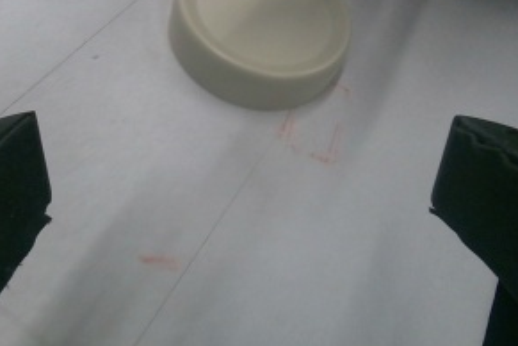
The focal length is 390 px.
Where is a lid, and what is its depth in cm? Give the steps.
Position in the image: (260, 24)
Edge pixels: (173, 7), (344, 50)
Size in pixels = √((344 − 173)² + (50 − 7)²) = 176 px
Physical size ≈ 7.8 cm
Distance from the camera = focal length × physical size / size in pixels = 390 × 7.8 / 176 = 17.3 cm
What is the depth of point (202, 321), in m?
0.130
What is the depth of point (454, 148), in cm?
7.9
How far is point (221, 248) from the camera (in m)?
0.142
